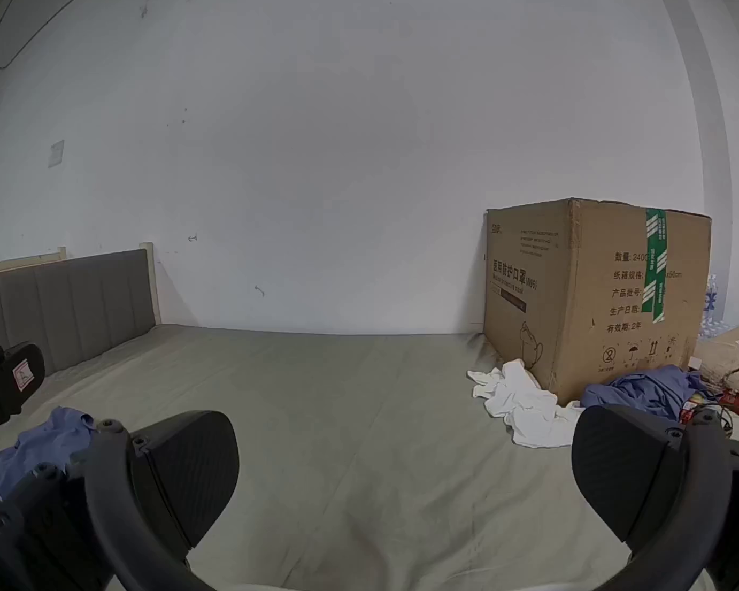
The z-distance from the camera to the surface at (571, 423) is 19.6 inches.
Seen from the camera, the surface at (506, 289) lies at a depth of 36.0 inches.
Along the camera's viewing axis, the surface at (180, 150) is 45.0 inches out.
How much farther the surface at (284, 131) is than the surface at (660, 298) from the camera: 22.8 inches.
Of the surface at (581, 505) and the surface at (505, 112), the one in front from the camera's view is the surface at (581, 505).
